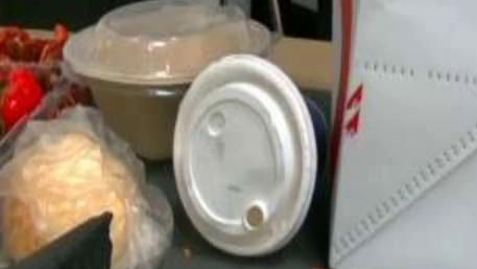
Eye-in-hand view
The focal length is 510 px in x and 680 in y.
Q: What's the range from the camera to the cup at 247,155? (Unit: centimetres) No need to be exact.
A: 30 cm
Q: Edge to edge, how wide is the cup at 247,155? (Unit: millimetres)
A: 92 mm
